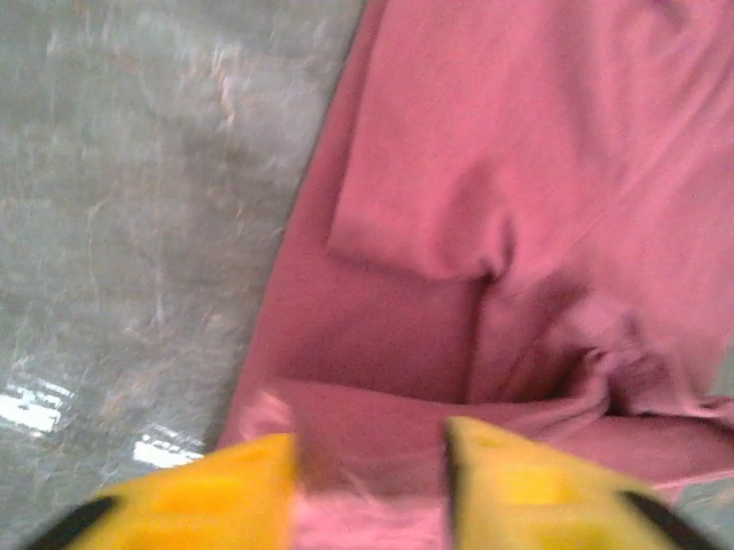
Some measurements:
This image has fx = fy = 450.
Let me know the depth of pixel (173, 221).
=> I'd estimate 14.0 cm.
What distance is pixel (196, 248) from the camera at?
=> Pixel (196, 248) sits about 14.3 cm away.
Is pixel (184, 335) further away from the camera than pixel (707, 344)?
=> no
Tell me how far into the scene pixel (38, 214) sits, measured from the camera.
=> 13.0 cm from the camera.
What is the distance between the camera and pixel (446, 292)?
=> 16.2 cm, roughly.
how far away is pixel (173, 221) from pixel (707, 344)
=> Estimated: 23.6 cm.
